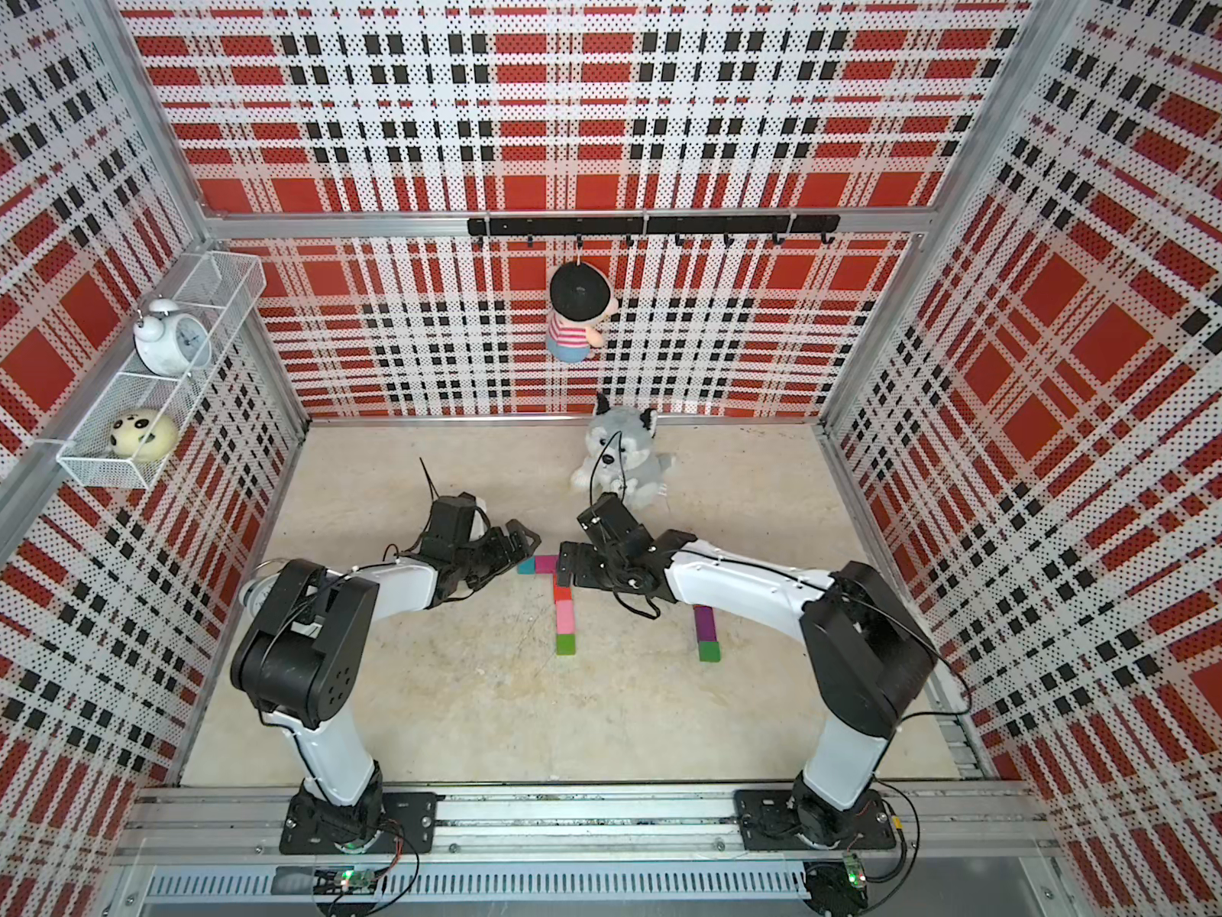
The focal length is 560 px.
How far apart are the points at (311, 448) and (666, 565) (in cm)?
88.1
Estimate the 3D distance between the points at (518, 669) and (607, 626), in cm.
16.3
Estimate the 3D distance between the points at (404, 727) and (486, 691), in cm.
13.0
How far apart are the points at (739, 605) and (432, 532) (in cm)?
41.4
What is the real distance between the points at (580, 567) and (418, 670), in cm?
31.4
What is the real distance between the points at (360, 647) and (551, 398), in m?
0.846
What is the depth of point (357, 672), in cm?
53.5
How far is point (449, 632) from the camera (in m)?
0.930
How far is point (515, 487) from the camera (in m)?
1.141
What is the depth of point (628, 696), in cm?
86.4
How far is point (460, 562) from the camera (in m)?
0.813
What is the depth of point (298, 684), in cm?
48.1
